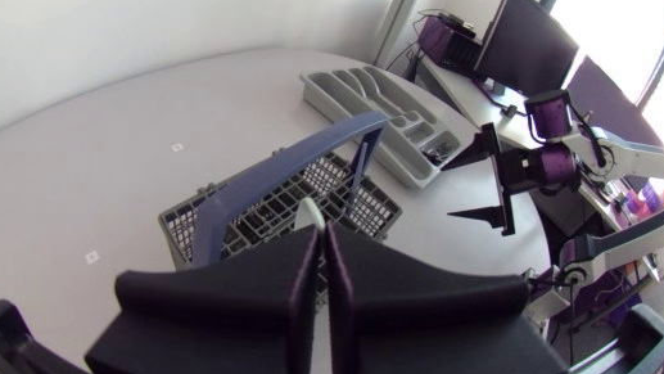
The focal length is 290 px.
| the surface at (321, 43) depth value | 1.02 m. |
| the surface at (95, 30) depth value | 0.37 m. |
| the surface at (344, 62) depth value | 0.89 m. |
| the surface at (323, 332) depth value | 0.32 m. |
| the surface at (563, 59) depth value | 1.09 m. |
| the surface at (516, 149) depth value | 0.30 m. |
